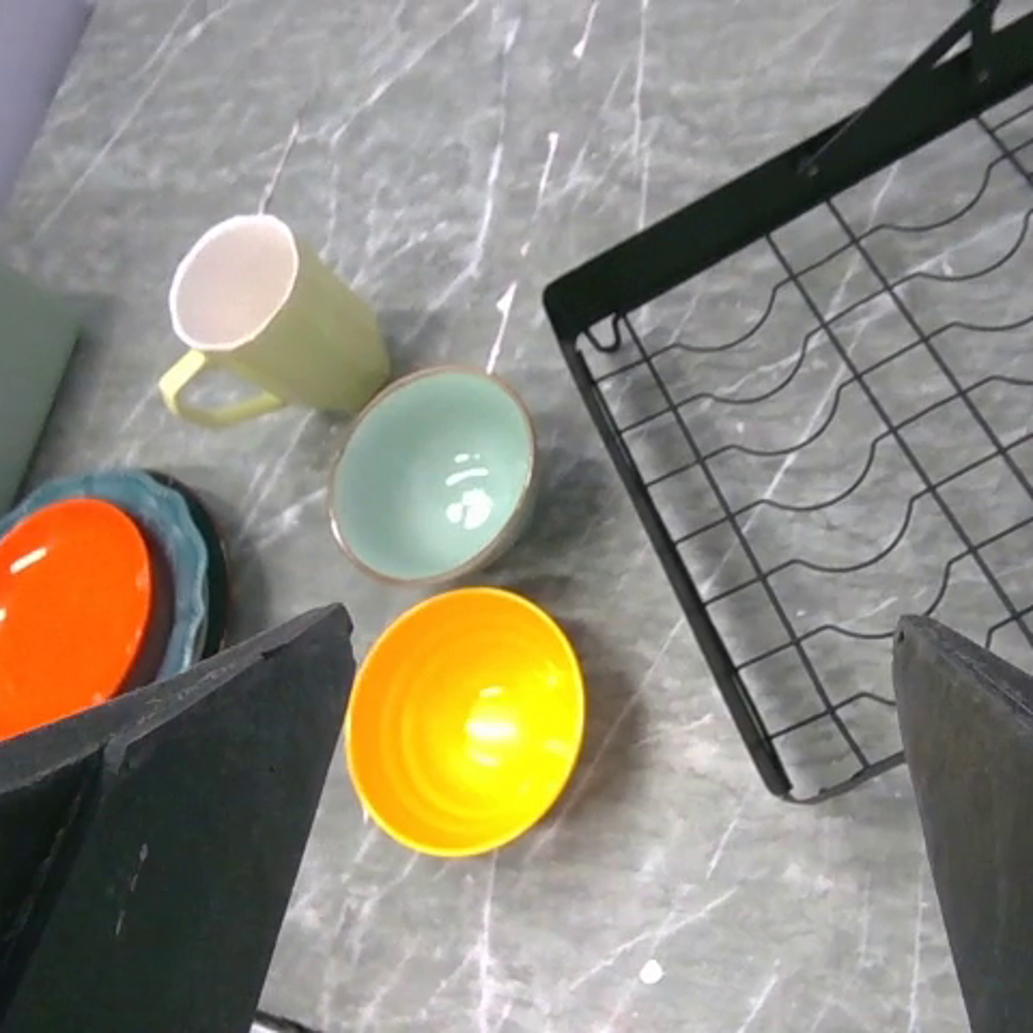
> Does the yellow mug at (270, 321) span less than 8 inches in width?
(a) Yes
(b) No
(a) Yes
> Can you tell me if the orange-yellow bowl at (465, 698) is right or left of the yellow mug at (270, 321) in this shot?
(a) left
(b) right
(b) right
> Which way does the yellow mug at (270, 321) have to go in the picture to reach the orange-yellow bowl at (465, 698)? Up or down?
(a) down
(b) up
(a) down
